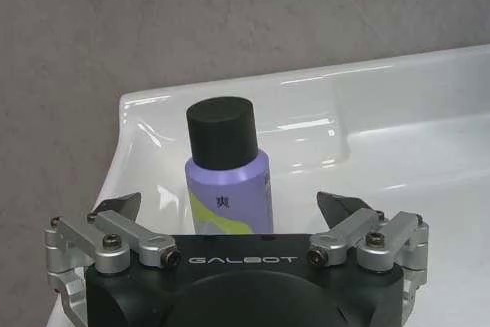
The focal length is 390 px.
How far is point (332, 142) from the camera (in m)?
0.37
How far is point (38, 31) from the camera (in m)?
0.38
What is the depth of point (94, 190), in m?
0.45
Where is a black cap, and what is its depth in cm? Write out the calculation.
Position in the image: (222, 120)
Endpoints: (190, 138), (254, 128)
Apparent size = sqrt((254 - 190)**2 + (138 - 128)**2) = 65 px
Physical size ~ 3.1 cm
Distance = focal length * physical size / apparent size = 390 * 3.1 / 65 = 18.6 cm
